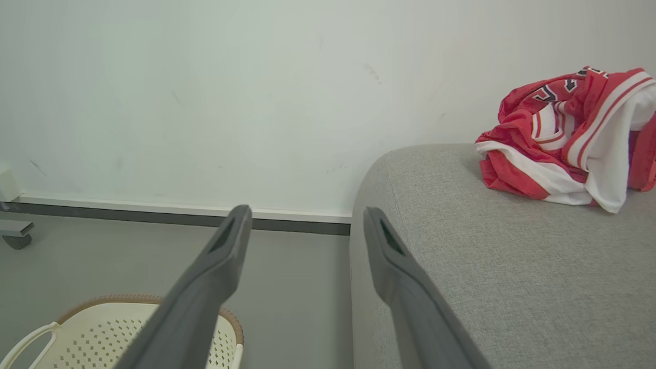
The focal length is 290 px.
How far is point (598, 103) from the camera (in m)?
0.265
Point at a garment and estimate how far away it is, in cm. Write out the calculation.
Location: (578, 136)
Opposite edges: (566, 203), (590, 67)
Size in the image = sqrt((590 - 566)**2 + (203 - 67)**2) = 138 px
Real size ~ 13.8 cm
Depth = focal length * real size / size in the image = 290 * 13.8 / 138 = 29.0 cm
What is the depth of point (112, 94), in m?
0.619
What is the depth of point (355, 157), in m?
0.649
